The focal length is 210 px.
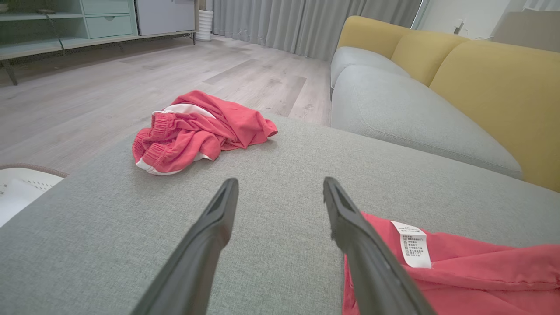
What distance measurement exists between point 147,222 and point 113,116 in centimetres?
111.0

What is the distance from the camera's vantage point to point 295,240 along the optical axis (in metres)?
0.232

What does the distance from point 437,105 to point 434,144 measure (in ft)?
1.335

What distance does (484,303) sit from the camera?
0.635 feet

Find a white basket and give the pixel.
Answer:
(22,188)

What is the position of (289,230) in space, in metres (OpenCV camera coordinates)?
(0.010, 0.071, 0.239)

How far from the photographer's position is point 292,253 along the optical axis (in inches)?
8.67

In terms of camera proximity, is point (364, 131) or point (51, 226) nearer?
point (51, 226)

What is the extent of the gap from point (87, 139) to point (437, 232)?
1182 mm

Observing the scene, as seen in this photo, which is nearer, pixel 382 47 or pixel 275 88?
pixel 275 88

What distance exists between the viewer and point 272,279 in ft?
0.656

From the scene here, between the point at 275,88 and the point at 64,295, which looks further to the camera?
the point at 275,88

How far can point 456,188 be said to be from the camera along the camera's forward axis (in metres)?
0.355

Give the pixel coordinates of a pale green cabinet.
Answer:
(109, 24)

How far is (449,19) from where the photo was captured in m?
2.008

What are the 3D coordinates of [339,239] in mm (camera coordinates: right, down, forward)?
(24, 29, 85)

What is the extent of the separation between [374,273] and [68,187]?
346mm

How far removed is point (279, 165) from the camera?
325 millimetres

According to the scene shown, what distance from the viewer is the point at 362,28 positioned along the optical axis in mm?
2429
